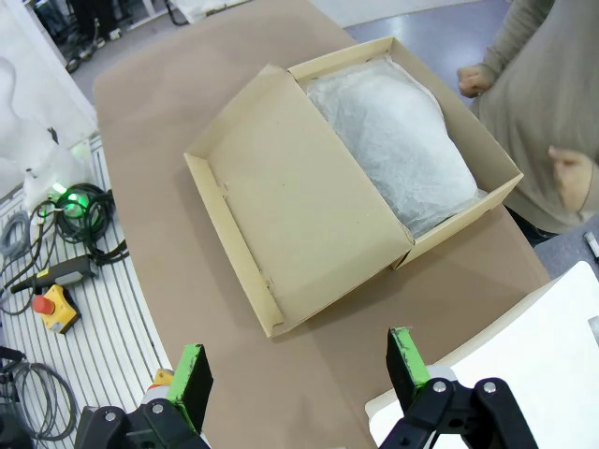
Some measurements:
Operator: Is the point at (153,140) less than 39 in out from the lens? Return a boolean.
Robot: true
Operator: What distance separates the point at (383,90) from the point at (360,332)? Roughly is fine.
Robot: about 13 in
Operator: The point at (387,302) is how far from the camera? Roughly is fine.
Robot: about 17 in
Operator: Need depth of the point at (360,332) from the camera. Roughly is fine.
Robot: about 17 in
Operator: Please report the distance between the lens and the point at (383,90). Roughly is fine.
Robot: about 18 in
